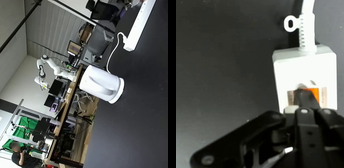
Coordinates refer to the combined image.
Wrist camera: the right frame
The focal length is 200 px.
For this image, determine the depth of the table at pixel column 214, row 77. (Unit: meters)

0.205m from the camera.

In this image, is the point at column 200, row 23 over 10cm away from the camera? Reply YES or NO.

YES

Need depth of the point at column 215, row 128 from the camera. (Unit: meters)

That's 0.227m.

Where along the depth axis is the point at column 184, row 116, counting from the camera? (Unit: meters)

It's about 0.223m away.

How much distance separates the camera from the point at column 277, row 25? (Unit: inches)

Approximately 7.2in.

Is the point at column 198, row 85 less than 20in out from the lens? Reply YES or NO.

YES

